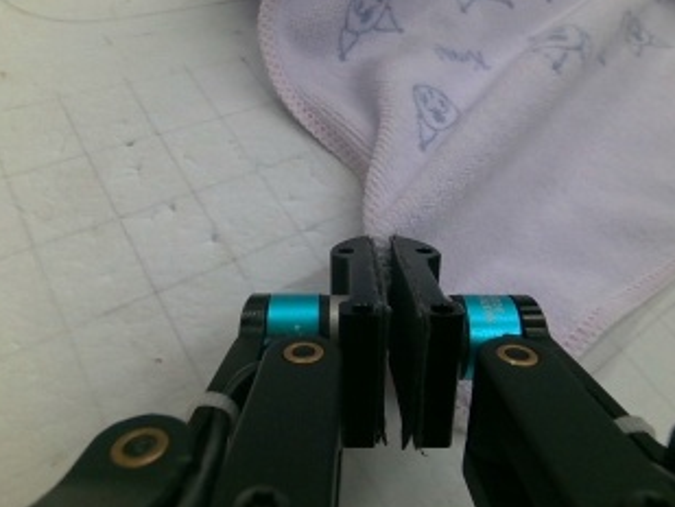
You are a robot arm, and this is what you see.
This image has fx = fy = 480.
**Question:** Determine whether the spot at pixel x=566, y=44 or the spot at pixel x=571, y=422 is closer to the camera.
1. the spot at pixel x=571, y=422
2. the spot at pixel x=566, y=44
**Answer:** 1.

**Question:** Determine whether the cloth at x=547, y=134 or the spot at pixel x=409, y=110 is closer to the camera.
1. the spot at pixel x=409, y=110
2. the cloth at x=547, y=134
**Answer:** 1.

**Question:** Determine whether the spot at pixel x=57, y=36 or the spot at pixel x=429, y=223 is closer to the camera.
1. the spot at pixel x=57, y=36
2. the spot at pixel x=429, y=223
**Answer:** 2.

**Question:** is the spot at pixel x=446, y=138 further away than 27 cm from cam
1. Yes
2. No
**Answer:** 2.

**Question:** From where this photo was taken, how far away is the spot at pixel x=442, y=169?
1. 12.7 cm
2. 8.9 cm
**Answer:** 1.

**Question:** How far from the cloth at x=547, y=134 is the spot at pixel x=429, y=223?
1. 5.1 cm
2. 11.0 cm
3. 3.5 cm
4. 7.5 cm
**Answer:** 4.

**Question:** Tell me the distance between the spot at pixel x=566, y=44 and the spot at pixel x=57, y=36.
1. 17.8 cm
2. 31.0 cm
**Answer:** 1.

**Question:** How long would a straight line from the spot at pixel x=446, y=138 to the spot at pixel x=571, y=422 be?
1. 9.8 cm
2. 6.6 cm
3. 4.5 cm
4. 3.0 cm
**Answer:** 1.

